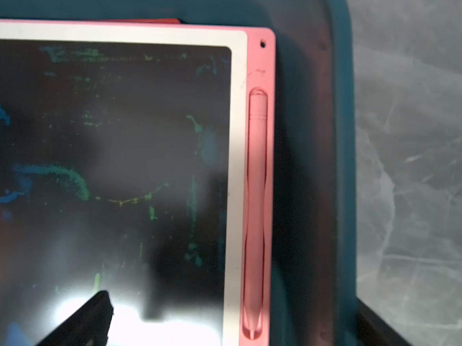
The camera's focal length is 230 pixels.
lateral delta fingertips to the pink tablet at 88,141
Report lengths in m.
0.072m left

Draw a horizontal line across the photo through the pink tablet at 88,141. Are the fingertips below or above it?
below

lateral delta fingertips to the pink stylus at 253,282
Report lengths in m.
0.015m right

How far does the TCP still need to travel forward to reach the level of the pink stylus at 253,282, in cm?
1.8cm

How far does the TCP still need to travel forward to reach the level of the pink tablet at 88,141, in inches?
2.0in

